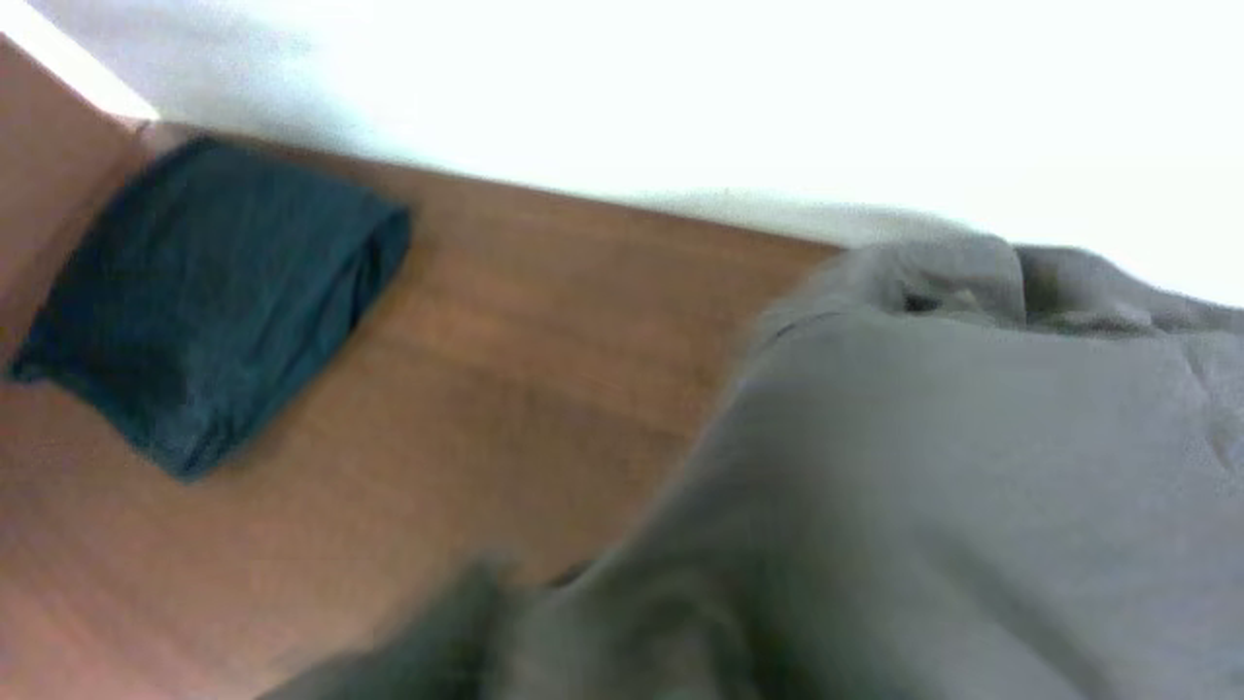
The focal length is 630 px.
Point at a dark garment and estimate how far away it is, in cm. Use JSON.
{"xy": [226, 273], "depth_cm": 46.4}
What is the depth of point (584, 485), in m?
0.374
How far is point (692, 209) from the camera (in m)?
0.434
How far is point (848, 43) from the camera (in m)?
0.273
